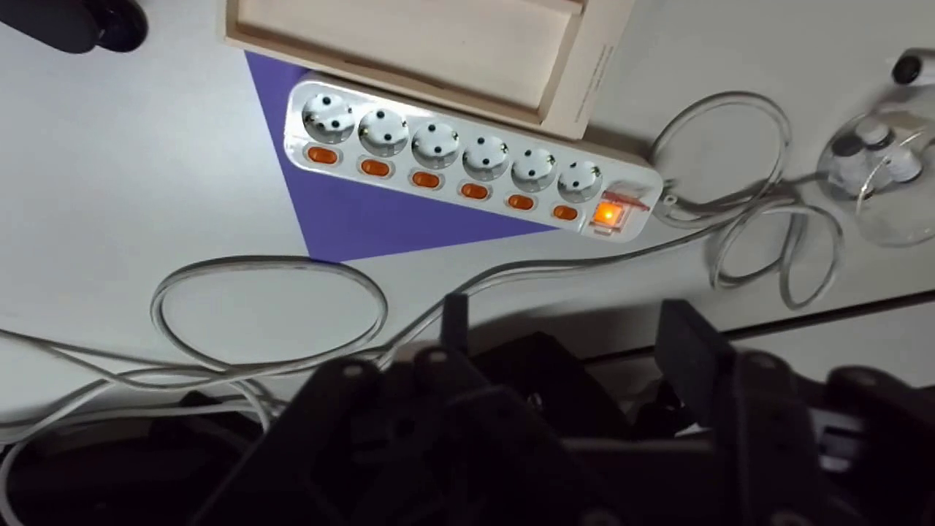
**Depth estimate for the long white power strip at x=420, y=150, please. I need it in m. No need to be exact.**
0.44

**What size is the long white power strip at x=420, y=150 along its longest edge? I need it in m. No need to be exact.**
0.30

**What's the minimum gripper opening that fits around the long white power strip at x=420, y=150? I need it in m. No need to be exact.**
0.07

